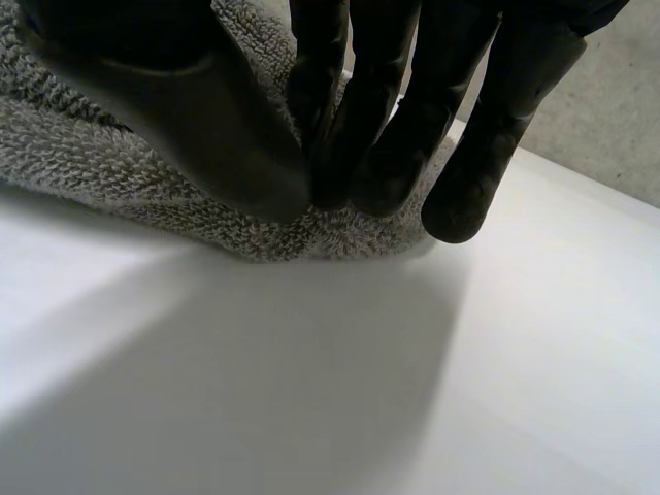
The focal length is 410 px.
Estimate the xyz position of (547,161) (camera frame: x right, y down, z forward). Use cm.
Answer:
(29.5, -11.1, 54.0)

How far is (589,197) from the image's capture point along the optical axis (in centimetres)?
46.4

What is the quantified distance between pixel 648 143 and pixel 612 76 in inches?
3.83

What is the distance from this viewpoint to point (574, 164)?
55.4 cm

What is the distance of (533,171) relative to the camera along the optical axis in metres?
0.481

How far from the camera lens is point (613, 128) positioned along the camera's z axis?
52.1 cm

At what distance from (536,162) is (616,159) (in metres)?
0.113

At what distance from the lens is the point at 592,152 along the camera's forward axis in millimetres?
540

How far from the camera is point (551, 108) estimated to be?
0.543m

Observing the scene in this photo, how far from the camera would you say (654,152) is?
0.512 metres

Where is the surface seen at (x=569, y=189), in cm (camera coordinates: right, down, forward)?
(28.2, -6.4, 46.7)

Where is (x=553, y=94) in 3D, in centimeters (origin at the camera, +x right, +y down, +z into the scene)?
(30.2, -20.0, 53.6)

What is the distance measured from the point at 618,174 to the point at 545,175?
0.460 ft

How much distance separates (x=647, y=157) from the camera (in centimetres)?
51.7

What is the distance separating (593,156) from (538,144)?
0.228 ft

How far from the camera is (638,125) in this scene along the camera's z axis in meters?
0.510
